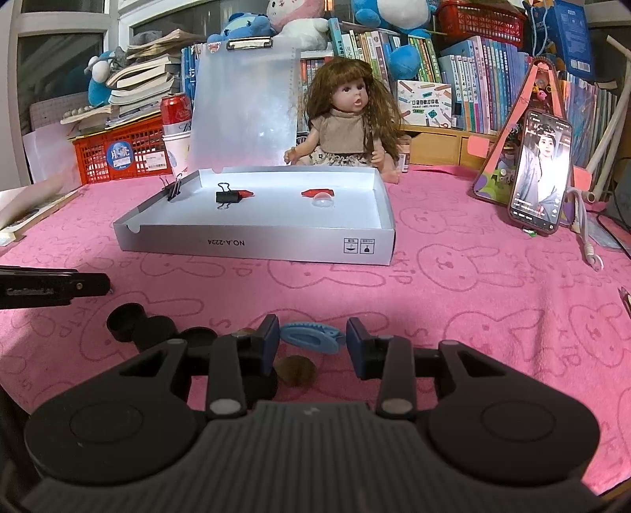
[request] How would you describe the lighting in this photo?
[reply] Bright and fairly even
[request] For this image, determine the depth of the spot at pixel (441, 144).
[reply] 54.3 cm
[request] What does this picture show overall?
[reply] A black gripper reaches over a pink-covered table holding a shallow white box, a long-haired doll and a phone on a stand, with books and plush toys behind.
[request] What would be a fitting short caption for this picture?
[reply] Robot gripper over a cluttered pink desk
